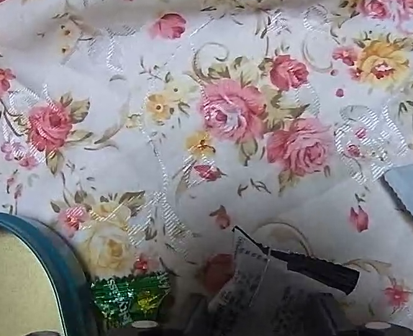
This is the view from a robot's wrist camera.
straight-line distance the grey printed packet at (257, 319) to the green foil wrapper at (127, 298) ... 2 inches
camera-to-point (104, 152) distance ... 7 inches
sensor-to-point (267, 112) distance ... 7 inches
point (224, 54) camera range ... 8 inches
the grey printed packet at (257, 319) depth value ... 6 inches
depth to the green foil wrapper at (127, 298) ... 7 inches
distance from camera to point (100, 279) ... 7 inches
